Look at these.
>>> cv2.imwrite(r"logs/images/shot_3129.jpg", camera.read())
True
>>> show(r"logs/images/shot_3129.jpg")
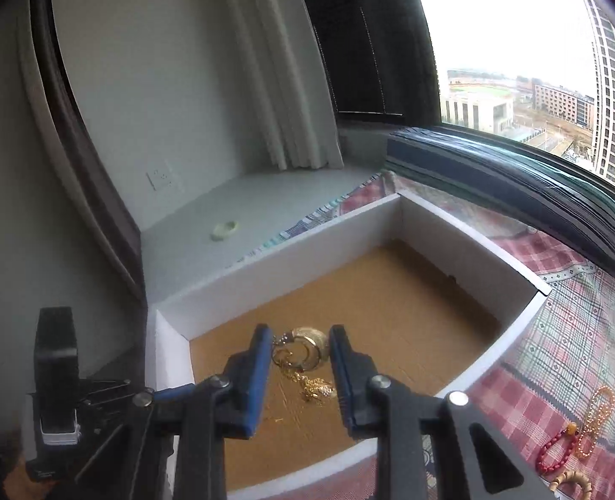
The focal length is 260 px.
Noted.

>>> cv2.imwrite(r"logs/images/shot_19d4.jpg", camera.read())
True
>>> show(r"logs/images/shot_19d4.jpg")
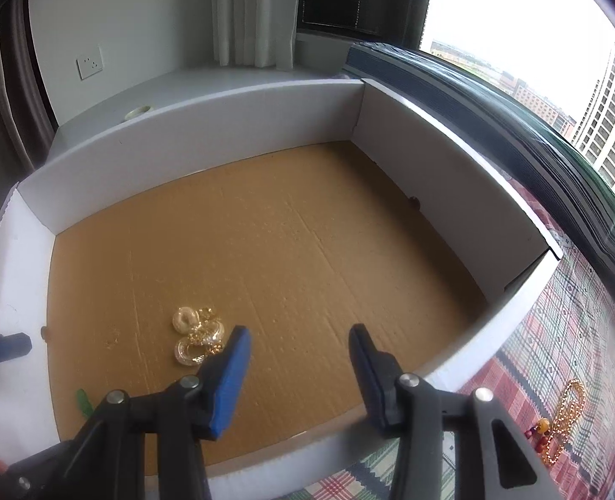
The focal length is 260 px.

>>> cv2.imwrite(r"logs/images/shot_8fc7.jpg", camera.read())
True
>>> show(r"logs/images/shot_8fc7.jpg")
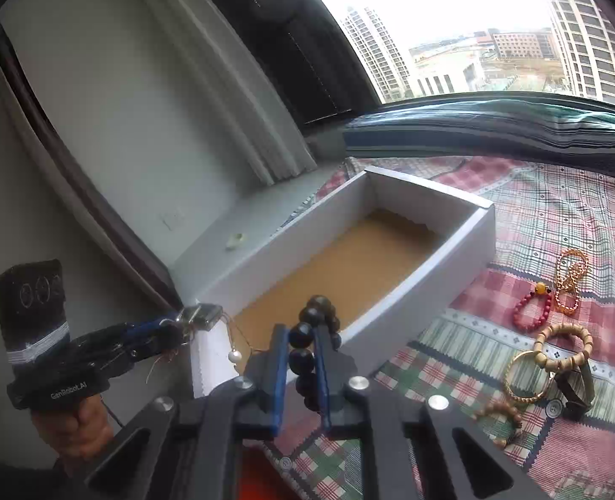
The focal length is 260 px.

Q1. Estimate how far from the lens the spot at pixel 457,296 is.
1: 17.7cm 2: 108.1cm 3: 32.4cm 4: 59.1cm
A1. 3

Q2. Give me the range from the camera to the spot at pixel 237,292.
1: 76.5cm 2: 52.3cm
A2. 2

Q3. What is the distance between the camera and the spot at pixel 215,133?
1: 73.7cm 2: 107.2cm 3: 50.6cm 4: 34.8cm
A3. 2

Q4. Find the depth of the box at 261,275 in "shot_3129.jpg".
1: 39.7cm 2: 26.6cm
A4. 1

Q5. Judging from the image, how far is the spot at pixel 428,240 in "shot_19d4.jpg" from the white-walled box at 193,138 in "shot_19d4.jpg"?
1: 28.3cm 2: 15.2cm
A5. 1

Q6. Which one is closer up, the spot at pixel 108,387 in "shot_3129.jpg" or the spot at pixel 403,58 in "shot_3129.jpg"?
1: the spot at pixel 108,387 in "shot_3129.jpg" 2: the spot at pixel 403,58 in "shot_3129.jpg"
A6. 1

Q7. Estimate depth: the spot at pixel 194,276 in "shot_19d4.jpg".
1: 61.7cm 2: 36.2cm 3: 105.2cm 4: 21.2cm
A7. 4

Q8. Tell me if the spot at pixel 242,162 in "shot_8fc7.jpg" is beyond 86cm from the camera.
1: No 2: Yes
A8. 2

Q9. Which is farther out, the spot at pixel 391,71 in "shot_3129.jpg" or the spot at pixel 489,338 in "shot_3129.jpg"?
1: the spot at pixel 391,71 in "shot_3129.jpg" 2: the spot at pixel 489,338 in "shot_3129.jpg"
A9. 1

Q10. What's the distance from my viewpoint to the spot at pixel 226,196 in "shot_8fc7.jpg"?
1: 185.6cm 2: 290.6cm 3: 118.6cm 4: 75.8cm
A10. 3

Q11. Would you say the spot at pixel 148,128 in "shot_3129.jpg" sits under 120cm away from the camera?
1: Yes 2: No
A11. 1

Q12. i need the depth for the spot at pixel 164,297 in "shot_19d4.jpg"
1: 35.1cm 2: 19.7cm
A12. 2

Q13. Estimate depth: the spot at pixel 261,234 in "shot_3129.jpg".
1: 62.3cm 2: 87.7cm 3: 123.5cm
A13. 1

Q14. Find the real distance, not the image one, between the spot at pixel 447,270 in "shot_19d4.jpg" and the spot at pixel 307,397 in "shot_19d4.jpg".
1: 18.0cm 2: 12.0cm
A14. 1

